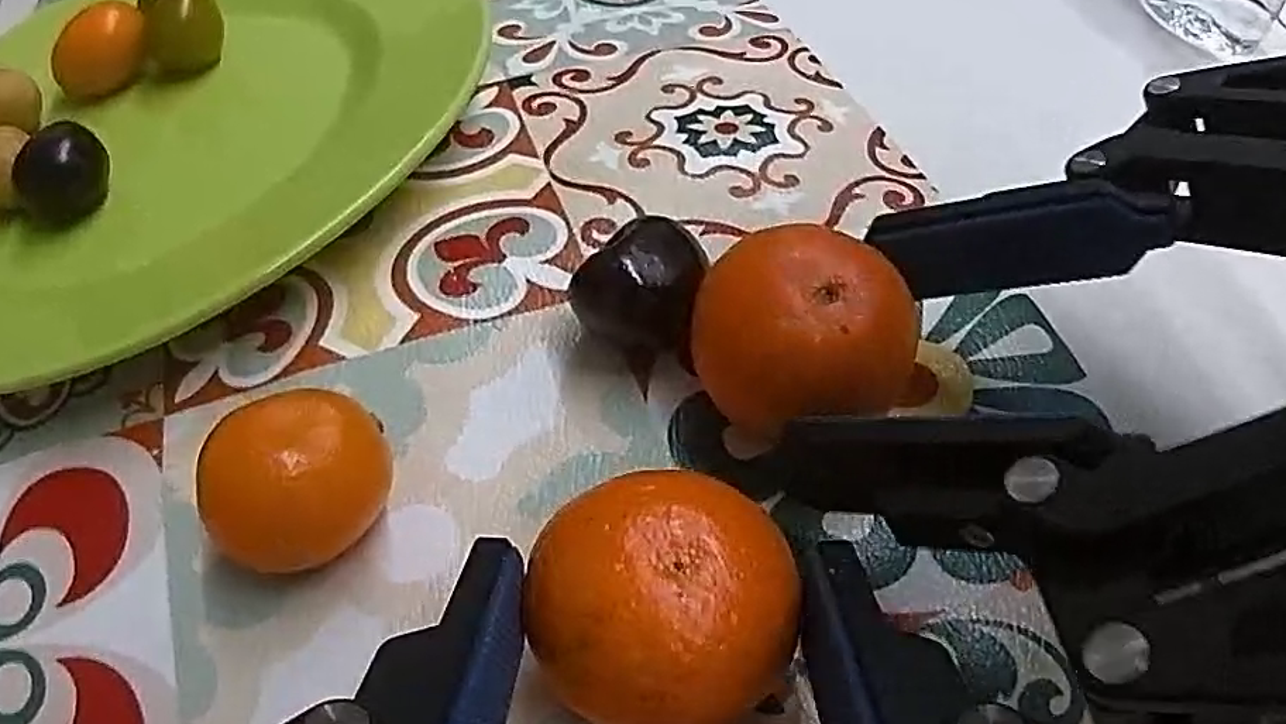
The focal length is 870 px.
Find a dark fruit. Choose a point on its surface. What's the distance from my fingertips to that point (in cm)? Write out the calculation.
Where the fingertips would meet: at (659, 568), depth ~ 13.1 cm
Dark fruit: at (636, 284), depth ~ 16.1 cm
Forward = object depth - fingertip depth = 16.1 - 13.1 = 3.0 cm
Right of the fingertips ~ -0.4 cm
Down from the fingertips ~ -4.5 cm
Distance = sqrt(forward**2 + right**2 + down**2) = sqrt(3.0**2 + (-0.4)**2 + (-4.5)**2) = 5.4 cm
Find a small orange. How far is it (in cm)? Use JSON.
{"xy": [659, 590], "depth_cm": 10.8}
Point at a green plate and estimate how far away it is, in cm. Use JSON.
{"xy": [354, 35], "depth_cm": 24.4}
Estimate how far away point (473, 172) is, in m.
0.21
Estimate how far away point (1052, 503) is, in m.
0.10
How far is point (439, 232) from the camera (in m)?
0.20
